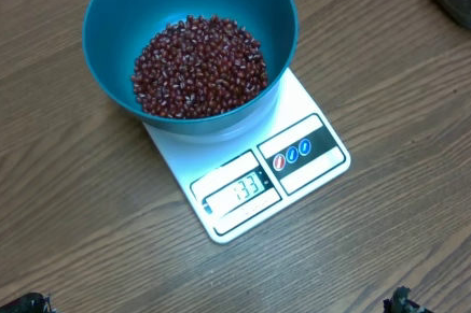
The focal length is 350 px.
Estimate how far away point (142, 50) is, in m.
0.332
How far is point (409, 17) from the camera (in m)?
0.388
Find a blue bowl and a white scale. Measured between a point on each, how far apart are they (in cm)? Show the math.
Blue bowl: at (125, 17), depth ≈ 30.7 cm
White scale: at (247, 168), depth ≈ 32.5 cm
Offset in the image plane ≈ 17.1 cm
Depth offset = 32.5 - 30.7 = 1.8 cm
Total distance = sqrt(offset in the image plane^2 + depth offset^2) = sqrt(17.1^2 + 1.8^2) = 17.2 cm
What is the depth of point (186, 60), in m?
0.319
